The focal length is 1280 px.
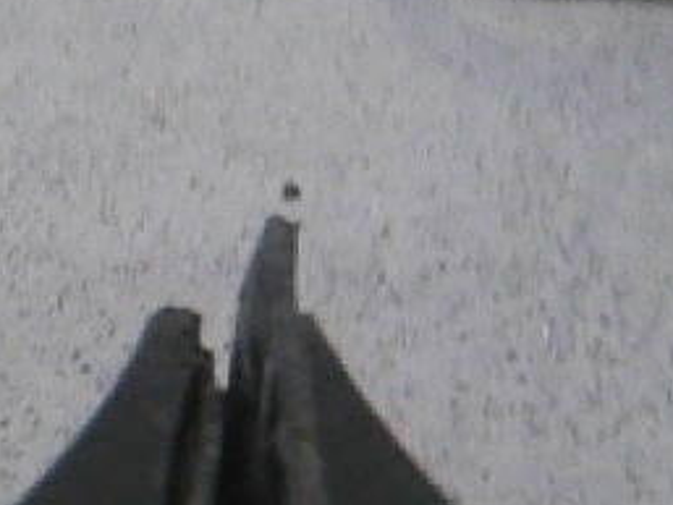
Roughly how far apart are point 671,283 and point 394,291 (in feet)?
0.232

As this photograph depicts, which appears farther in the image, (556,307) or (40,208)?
(40,208)

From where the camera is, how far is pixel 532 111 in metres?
0.406

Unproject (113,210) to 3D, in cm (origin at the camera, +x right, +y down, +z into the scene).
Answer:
(-6.2, -1.2, 35.7)

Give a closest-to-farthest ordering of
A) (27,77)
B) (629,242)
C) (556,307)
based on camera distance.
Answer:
(556,307), (629,242), (27,77)

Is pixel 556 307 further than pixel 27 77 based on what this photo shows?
No

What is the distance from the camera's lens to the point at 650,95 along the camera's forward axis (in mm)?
414

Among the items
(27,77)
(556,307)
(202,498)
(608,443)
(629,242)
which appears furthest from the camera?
(27,77)

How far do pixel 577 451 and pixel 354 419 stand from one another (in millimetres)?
200

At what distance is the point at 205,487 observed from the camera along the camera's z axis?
0.103 m

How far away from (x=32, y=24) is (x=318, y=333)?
36.0 cm

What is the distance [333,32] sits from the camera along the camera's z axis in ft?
1.461

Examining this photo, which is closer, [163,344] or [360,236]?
[163,344]

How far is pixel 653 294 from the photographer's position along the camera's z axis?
334mm

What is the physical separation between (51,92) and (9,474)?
0.541ft

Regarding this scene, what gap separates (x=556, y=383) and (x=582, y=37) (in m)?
0.175

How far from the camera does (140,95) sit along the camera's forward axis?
0.408m

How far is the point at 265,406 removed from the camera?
0.106 metres

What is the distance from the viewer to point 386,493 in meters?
0.089

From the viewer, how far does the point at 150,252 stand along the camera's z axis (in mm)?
342

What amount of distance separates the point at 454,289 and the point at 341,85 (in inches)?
4.27

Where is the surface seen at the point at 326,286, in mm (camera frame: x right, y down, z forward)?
(-3, 9, 334)

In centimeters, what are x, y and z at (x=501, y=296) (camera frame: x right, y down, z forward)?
(4.1, 1.1, 33.2)
